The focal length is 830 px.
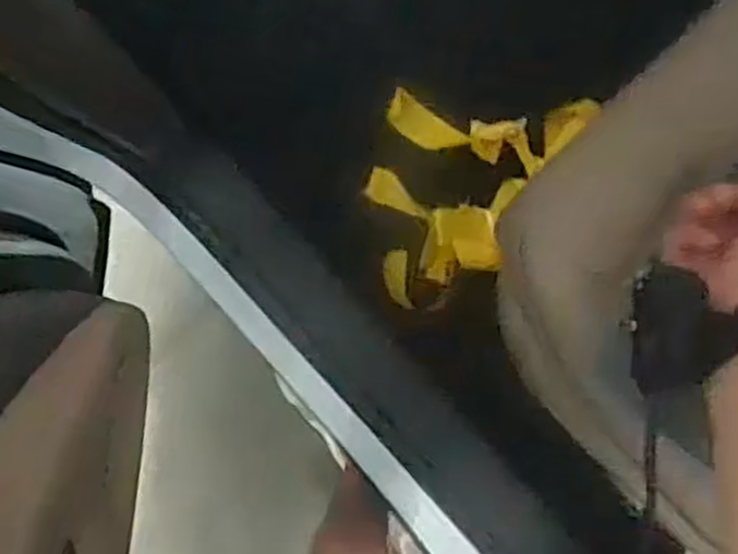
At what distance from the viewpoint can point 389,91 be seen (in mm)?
938

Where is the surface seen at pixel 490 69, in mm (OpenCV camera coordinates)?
(136, -234, 934)

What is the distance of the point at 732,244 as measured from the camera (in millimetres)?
519

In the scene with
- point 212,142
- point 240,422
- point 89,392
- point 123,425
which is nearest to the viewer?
point 89,392

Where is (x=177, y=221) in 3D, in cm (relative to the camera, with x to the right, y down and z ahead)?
(-21.6, -6.2, 92.1)

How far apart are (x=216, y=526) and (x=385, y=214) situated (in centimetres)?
69.7

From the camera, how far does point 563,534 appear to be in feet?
2.814

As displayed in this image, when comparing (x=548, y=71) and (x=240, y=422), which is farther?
(x=240, y=422)

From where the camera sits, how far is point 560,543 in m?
0.859

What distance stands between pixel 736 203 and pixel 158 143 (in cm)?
60.2

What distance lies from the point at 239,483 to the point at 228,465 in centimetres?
3.4

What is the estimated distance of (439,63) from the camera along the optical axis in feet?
3.079

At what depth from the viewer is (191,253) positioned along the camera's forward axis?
37.12 inches

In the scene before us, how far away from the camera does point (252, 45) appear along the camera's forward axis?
3.031 feet

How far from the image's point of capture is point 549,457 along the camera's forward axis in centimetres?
86.6

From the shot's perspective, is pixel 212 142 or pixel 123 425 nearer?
pixel 123 425

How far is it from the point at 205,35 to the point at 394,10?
0.220 meters

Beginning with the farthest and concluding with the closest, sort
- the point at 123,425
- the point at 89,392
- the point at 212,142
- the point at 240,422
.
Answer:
the point at 240,422 > the point at 212,142 > the point at 123,425 > the point at 89,392

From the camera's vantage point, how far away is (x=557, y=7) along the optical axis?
36.68 inches

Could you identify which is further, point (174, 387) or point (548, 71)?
point (174, 387)

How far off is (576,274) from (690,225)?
7.8cm

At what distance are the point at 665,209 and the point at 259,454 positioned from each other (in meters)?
0.926

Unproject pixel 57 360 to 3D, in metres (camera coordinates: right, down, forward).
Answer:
(-0.257, 0.069, 0.675)
